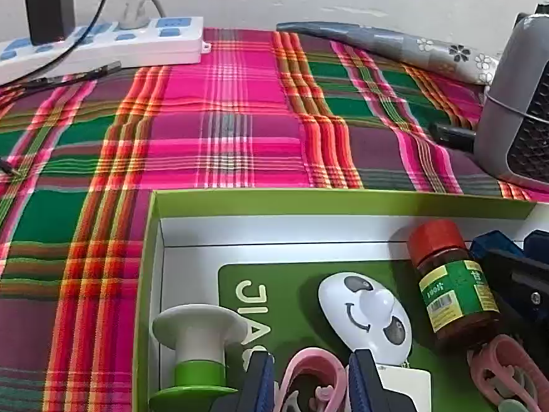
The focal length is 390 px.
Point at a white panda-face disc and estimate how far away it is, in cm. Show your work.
Location: (365, 316)
Endpoints: (341, 341), (394, 296)
Size in pixels = sqrt((394 - 341)^2 + (341 - 296)^2) = 70 px
Physical size ≈ 2.6 cm
Distance = focal length * physical size / size in pixels = 390 * 2.6 / 70 = 14.5 cm
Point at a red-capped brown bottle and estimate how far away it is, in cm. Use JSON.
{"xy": [453, 288], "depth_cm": 15.4}
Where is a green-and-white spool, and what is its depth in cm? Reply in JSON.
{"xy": [196, 357], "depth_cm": 11.8}
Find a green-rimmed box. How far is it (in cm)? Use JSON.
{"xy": [340, 204], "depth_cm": 16.9}
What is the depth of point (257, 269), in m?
0.171
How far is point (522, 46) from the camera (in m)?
0.189
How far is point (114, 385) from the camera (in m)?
0.128
